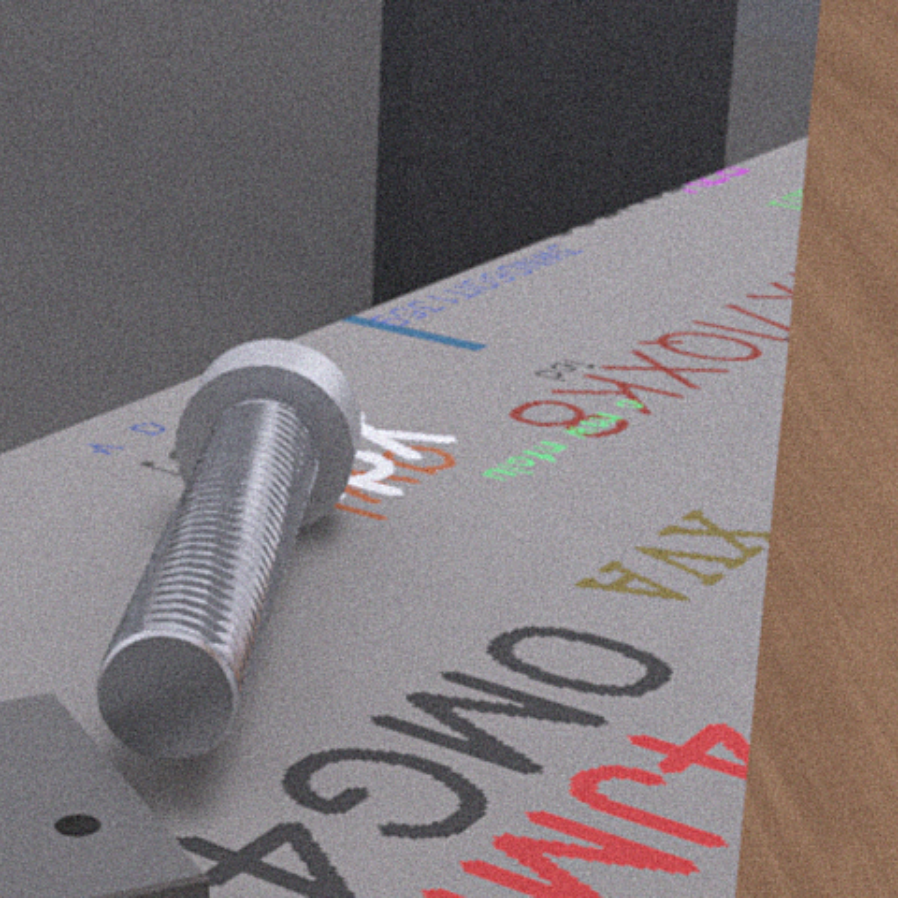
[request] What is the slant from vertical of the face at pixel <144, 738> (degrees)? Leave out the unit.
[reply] 0
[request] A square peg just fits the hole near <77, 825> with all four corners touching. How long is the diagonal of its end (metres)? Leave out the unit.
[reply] 0.005
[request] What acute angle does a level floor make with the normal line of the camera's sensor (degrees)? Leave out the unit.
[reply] 20
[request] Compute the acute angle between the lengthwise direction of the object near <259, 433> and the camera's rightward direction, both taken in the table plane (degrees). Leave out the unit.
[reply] 87
